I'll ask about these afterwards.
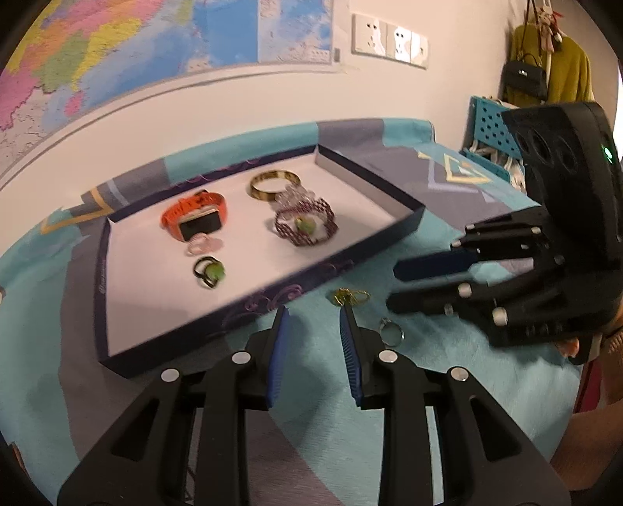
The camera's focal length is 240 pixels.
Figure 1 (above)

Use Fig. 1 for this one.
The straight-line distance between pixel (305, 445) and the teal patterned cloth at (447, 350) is eleven centimetres.
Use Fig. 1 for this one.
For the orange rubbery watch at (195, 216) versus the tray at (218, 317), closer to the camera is the tray.
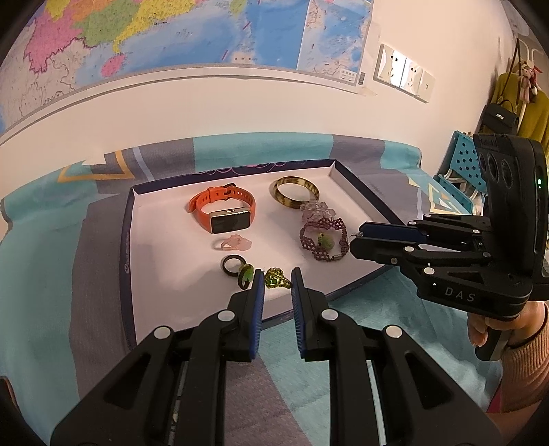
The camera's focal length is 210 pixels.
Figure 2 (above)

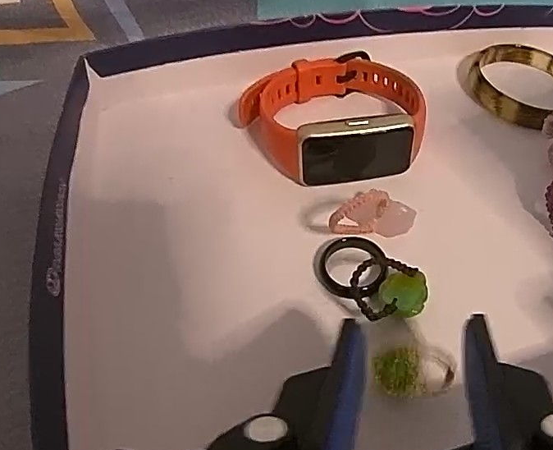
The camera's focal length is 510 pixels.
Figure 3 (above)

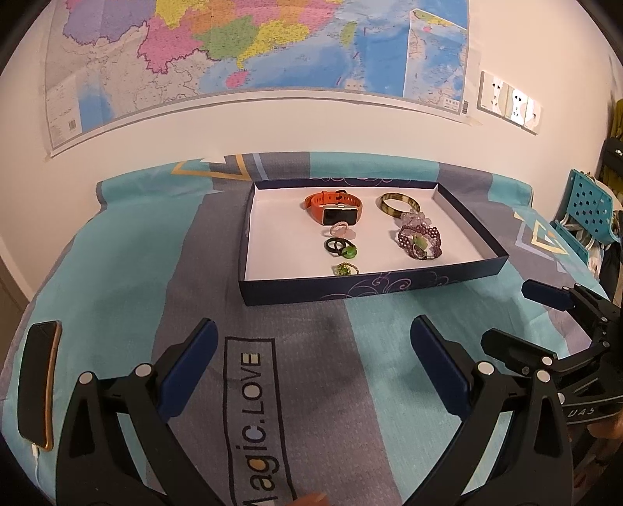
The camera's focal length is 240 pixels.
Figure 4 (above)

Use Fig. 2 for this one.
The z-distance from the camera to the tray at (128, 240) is sixteen centimetres.
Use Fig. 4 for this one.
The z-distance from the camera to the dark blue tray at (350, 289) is twenty centimetres.
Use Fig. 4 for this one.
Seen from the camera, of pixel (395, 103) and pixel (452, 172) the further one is pixel (452, 172).
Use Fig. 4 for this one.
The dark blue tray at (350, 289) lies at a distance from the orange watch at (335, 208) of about eleven centimetres.
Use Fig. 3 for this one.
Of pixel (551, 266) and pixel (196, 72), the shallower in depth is pixel (551, 266).
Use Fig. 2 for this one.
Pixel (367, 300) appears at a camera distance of eighteen centimetres.
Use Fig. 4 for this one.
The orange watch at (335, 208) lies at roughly twenty-seven centimetres from the camera.
